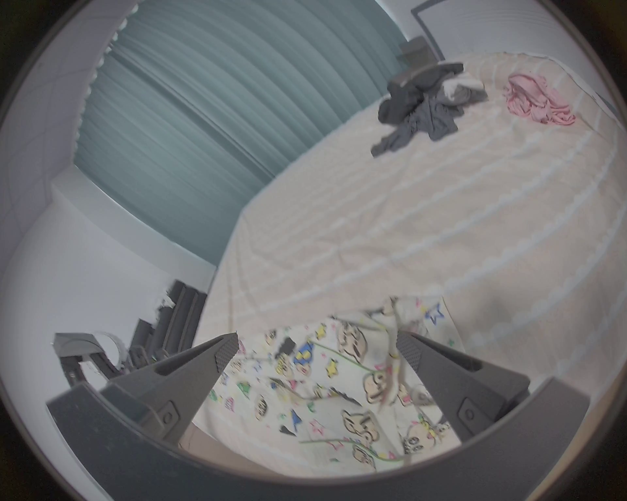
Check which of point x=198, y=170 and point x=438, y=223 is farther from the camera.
point x=198, y=170
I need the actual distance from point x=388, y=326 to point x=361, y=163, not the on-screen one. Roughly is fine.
503 mm
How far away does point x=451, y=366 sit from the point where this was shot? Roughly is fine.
46 mm
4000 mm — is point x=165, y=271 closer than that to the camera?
yes
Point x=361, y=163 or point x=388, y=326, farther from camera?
point x=361, y=163
